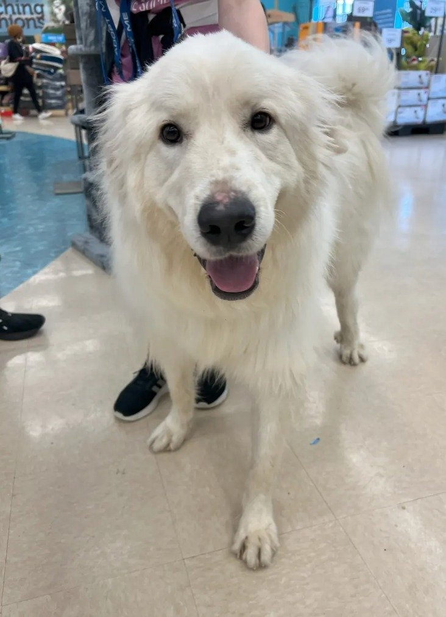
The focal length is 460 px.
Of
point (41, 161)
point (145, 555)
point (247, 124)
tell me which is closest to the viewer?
point (247, 124)

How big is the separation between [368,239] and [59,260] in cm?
210

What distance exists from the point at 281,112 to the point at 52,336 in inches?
64.8

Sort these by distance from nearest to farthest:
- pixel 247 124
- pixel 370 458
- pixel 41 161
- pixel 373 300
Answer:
pixel 247 124, pixel 370 458, pixel 373 300, pixel 41 161

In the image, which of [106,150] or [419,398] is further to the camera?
[419,398]

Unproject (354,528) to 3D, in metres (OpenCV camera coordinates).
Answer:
(0.37, 0.63, 1.31)

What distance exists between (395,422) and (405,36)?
8176 mm

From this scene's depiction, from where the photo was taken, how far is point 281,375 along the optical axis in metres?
1.23

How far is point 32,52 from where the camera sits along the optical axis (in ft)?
38.9

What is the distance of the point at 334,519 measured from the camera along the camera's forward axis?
134cm

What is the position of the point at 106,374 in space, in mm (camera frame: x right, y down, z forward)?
(-505, 283, 1995)

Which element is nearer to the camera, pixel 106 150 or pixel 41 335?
pixel 106 150

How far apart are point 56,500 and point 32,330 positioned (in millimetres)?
1039

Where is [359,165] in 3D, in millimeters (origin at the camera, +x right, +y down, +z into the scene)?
(479, -503, 1622)

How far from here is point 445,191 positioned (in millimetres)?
4535

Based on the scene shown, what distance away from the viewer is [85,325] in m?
2.33

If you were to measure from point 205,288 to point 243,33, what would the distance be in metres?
0.79

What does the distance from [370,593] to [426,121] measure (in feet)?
27.9

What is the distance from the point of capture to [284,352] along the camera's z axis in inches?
48.1

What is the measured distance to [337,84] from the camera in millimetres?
1590

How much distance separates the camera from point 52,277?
2.88 metres

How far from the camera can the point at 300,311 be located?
1219 millimetres

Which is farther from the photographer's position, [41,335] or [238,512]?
[41,335]
